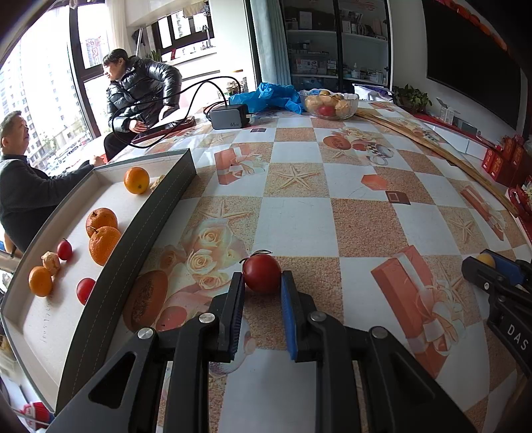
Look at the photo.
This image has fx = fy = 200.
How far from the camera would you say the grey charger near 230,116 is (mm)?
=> Around 333 mm
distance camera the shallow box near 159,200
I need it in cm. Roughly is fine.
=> Around 17 cm
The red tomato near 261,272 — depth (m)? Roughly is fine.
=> Around 0.11 m
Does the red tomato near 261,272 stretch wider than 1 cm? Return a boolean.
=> True
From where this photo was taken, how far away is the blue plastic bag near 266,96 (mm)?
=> Around 368 mm
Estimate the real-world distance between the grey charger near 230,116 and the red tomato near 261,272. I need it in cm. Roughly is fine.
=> Around 32 cm
